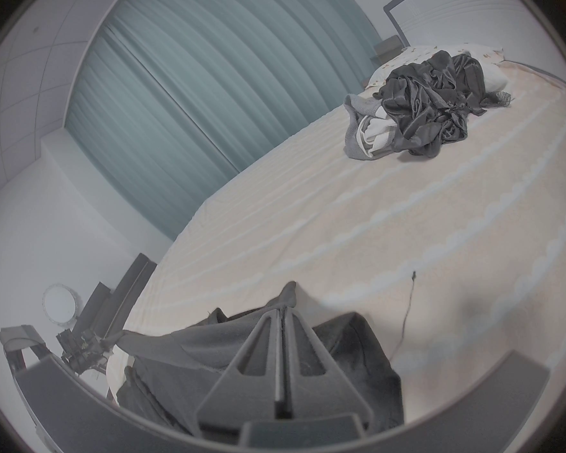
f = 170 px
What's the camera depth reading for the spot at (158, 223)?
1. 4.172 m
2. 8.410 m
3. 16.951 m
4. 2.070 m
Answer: 4.
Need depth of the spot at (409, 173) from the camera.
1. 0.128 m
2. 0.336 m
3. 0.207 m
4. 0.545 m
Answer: 3.
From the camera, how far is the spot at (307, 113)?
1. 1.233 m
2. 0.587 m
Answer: 1.
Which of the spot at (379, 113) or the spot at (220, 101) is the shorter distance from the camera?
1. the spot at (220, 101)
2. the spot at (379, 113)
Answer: 2.
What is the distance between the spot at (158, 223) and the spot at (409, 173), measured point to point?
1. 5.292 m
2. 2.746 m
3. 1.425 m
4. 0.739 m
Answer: 2.
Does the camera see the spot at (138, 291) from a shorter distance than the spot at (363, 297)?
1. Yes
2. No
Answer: 2.
